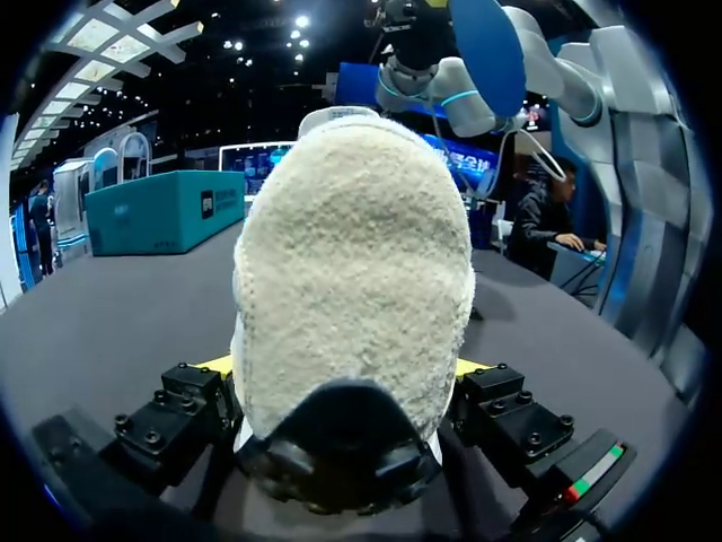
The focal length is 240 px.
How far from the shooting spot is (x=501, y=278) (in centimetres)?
31.1

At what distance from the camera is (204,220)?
1.281ft

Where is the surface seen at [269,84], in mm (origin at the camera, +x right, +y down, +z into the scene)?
(-1880, -4139, 3864)

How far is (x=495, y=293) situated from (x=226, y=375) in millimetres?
295

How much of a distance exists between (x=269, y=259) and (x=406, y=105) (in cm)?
51.4

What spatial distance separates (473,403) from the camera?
0.06 m

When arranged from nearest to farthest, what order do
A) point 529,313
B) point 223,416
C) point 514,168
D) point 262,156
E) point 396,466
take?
point 396,466
point 223,416
point 529,313
point 514,168
point 262,156

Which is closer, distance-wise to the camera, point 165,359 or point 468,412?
point 468,412

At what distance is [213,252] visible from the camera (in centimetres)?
34.5

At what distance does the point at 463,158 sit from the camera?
243.4 centimetres

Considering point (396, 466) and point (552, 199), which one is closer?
point (396, 466)

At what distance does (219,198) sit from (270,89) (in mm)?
5420

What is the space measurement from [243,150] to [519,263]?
5.41 metres

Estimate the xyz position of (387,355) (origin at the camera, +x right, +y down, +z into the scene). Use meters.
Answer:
(0.007, 0.016, 0.044)

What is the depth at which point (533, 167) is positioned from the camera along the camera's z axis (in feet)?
9.36

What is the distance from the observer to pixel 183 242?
0.32 m

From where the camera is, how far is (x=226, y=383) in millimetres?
71

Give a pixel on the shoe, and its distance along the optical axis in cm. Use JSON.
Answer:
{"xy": [355, 294], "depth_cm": 4.4}
